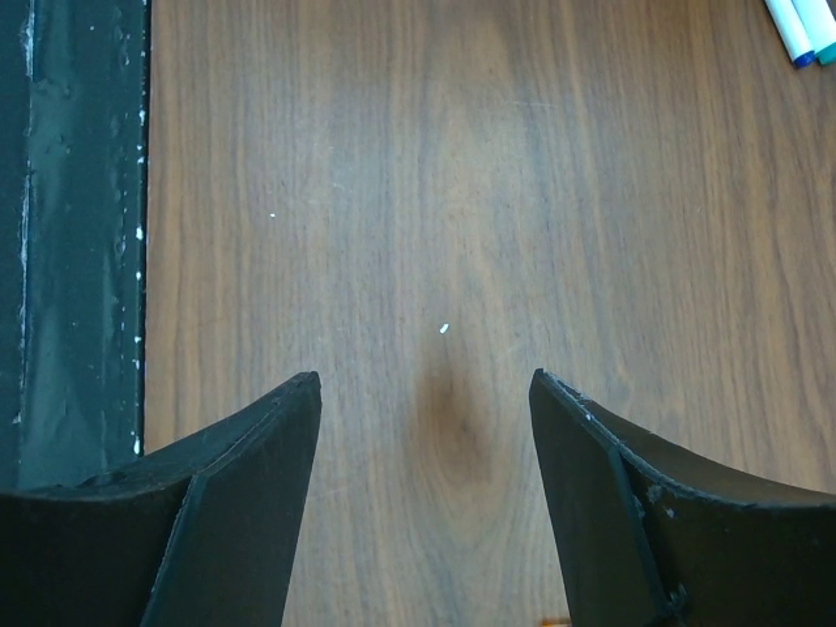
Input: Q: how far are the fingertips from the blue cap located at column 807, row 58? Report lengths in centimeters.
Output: 28.5 cm
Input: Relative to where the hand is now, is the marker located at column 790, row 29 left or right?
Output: right
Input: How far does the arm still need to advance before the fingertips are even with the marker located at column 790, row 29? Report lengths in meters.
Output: 0.212 m
